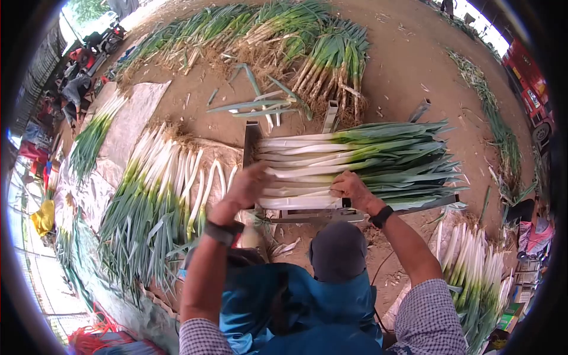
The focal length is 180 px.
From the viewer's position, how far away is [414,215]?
31.99 inches

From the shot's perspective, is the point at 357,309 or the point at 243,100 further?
the point at 243,100

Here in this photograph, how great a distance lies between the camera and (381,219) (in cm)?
39.0

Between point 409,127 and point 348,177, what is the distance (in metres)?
0.331

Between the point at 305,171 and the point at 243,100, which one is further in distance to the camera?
the point at 243,100

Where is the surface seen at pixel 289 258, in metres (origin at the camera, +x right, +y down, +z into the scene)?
(0.026, 0.370, 0.770)

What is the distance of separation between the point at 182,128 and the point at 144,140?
293 mm

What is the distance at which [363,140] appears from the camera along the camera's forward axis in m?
0.564

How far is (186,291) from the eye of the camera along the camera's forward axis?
0.800ft

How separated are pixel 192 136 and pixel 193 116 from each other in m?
0.164

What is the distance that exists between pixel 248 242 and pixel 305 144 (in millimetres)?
474

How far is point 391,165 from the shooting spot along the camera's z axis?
0.529 meters

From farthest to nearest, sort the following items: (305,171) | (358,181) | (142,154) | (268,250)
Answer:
(142,154) → (268,250) → (305,171) → (358,181)

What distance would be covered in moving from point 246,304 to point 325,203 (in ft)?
1.176

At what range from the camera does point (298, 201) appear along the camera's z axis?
0.520m

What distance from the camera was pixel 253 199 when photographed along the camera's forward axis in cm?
35.4

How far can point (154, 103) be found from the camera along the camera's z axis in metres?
1.116

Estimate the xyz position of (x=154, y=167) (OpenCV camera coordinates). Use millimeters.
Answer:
(-726, -53, 839)

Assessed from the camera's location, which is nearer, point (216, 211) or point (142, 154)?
point (216, 211)

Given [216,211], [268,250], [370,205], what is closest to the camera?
[216,211]

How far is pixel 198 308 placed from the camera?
233 mm

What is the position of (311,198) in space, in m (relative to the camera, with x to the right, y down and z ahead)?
(0.080, 0.064, 0.521)

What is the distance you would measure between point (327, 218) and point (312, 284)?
0.268 metres
